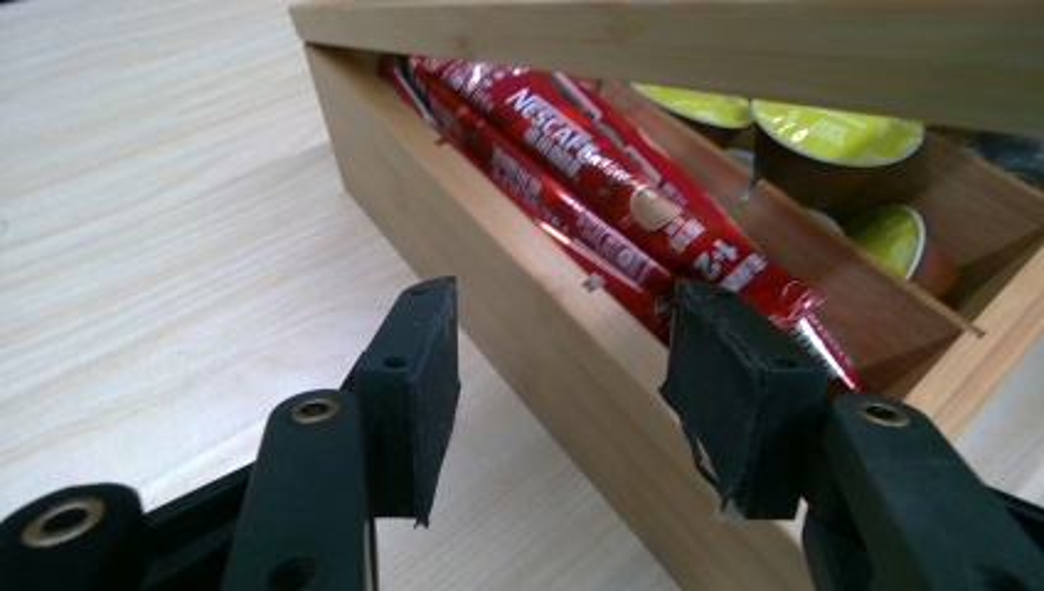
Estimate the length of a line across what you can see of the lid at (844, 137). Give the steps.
True size ≈ 4.7 cm
Edges: (761, 126), (914, 147)
Size in the image = √((914 - 761)² + (147 - 126)²) = 154 px
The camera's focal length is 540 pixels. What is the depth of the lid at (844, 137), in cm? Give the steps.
Distance = focal length · true size / size in the image = 540 · 4.7 / 154 = 16.5 cm
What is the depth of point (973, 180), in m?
0.176
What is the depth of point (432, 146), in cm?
16.6
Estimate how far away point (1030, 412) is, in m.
0.205
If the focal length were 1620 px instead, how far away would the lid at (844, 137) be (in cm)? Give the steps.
Distance = focal length · true size / size in the image = 1620 · 4.7 / 154 = 49.4 cm
